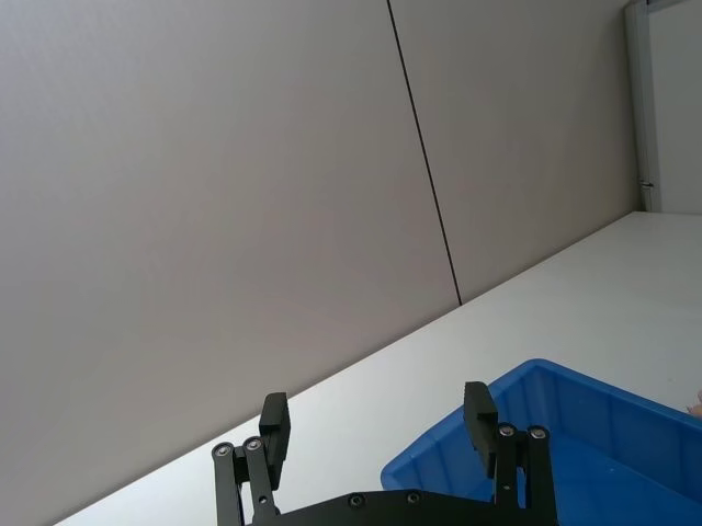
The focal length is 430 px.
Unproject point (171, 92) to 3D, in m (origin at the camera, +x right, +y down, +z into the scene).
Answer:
(-0.187, -0.170, 0.444)

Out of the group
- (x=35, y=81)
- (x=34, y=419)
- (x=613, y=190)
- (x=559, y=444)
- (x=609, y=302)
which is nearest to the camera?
(x=559, y=444)

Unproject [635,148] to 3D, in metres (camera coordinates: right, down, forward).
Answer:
(0.499, -0.191, 0.756)

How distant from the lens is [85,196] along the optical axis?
42.1 centimetres

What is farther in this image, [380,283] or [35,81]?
[380,283]

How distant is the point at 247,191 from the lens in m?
0.49

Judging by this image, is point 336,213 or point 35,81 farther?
point 336,213

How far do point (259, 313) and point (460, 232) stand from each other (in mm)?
311

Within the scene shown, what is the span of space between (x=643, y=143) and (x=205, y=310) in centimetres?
73.8

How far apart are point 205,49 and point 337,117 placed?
0.533ft

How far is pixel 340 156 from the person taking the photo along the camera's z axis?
0.54 metres

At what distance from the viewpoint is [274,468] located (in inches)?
6.13

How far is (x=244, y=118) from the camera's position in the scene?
0.48 metres

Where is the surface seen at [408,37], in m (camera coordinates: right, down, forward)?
(0.071, -0.280, 0.550)

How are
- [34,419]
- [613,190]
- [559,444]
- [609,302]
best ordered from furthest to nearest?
[613,190]
[609,302]
[34,419]
[559,444]

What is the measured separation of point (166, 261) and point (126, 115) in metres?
0.15

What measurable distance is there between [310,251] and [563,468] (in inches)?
13.44

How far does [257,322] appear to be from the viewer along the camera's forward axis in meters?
0.52

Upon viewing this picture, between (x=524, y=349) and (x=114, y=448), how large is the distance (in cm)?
47.3

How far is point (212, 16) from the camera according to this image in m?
0.45

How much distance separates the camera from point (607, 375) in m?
0.43

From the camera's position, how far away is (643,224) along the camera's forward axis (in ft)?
2.39
